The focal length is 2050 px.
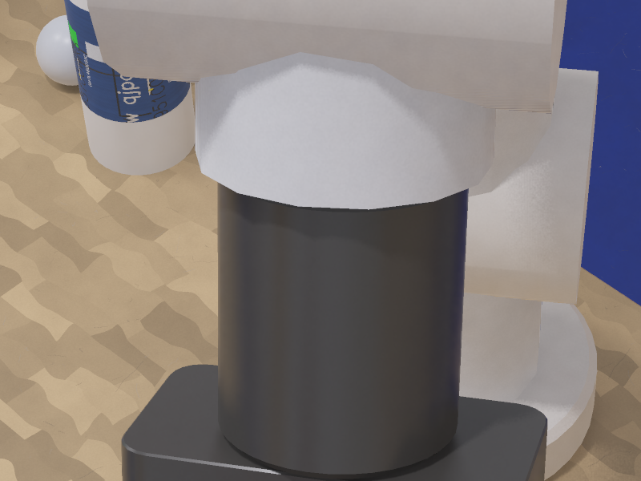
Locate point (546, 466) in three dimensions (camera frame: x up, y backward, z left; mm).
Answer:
(-106, -959, -105)

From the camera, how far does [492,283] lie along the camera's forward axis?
0.87m

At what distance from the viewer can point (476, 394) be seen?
944 millimetres

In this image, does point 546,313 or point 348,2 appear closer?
point 348,2

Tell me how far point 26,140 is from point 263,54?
66.7cm

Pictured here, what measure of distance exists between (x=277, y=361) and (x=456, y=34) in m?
0.10

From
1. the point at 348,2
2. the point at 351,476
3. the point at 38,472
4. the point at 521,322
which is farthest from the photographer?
the point at 38,472

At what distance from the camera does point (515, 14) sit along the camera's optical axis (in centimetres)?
46.7

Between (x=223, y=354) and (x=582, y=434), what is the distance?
0.46 metres

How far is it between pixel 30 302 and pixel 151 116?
118 millimetres

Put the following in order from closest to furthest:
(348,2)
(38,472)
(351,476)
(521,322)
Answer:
(348,2), (351,476), (521,322), (38,472)

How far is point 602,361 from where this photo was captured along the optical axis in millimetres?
1018

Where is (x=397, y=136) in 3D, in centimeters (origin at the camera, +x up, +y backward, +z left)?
(2.5, -49.7, -1.9)

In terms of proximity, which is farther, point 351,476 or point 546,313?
point 546,313

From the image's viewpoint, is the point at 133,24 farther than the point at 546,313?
No

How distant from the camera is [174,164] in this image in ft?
3.68

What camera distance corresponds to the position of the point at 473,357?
924mm

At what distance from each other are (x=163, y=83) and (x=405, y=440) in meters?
0.57

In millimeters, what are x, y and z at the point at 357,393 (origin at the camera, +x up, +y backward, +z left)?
(-39, -526, -10)

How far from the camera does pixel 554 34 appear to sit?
0.48 m

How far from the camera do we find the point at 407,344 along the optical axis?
52.6 cm

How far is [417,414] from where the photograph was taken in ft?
1.76
